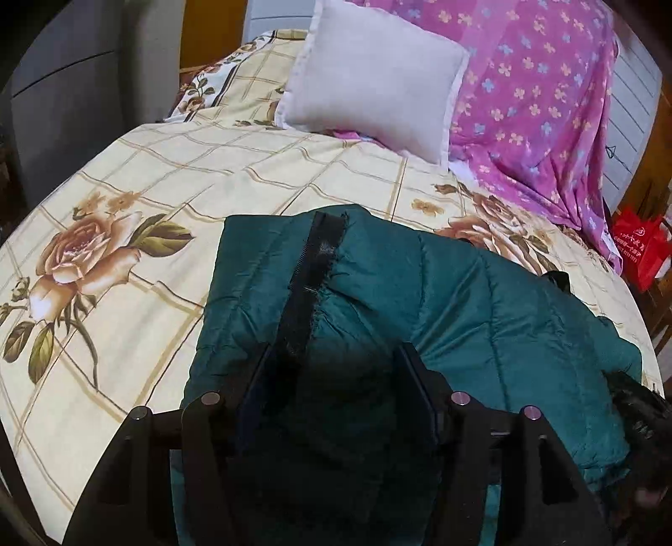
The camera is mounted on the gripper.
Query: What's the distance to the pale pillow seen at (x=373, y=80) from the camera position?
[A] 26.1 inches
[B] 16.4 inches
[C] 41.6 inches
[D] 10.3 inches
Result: B
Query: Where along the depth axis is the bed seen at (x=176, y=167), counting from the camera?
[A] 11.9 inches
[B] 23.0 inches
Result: A
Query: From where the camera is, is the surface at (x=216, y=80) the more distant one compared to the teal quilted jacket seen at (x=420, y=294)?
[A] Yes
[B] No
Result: A
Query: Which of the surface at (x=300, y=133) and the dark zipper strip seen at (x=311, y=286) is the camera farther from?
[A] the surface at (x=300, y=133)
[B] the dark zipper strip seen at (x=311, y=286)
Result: A
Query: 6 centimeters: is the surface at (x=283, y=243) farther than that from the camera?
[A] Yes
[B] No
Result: A
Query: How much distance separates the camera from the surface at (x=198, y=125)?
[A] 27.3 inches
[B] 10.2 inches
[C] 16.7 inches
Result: C
